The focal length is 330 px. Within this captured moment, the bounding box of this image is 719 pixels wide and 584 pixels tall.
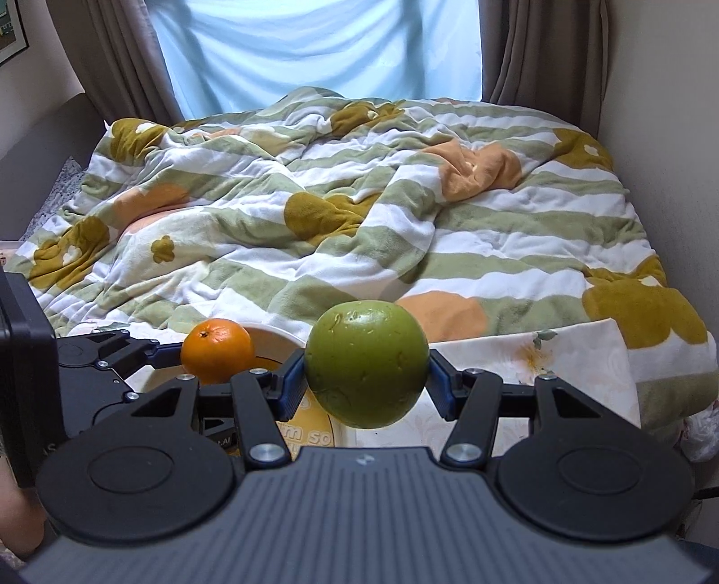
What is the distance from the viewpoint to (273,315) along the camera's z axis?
0.468m

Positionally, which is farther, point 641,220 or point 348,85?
point 348,85

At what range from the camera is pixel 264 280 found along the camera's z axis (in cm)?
57.2

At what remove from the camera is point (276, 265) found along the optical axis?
0.598 meters

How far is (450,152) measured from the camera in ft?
2.224

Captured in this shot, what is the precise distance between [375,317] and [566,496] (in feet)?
0.285

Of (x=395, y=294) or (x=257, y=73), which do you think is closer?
(x=395, y=294)

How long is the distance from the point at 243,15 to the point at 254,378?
1409mm

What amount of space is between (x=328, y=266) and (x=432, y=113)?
657 mm

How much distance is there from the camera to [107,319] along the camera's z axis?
1.882 ft

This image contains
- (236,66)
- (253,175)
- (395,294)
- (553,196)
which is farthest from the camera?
(236,66)

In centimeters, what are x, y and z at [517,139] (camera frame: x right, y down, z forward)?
(37.4, -33.3, 70.5)

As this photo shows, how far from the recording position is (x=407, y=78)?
44.01 inches

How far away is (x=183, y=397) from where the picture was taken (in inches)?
2.97

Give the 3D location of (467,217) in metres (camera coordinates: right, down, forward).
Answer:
(0.200, -0.114, 0.622)

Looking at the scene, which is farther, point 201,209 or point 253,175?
point 253,175

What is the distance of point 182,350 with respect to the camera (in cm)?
21.2

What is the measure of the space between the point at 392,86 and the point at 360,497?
4.424ft

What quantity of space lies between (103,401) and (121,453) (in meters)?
0.126

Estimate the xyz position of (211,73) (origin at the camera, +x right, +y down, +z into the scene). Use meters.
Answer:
(-0.650, -0.867, 1.136)

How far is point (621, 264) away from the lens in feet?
1.551

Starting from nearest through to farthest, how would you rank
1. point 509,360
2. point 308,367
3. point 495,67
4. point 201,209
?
point 308,367
point 509,360
point 201,209
point 495,67

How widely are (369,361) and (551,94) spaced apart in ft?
4.021
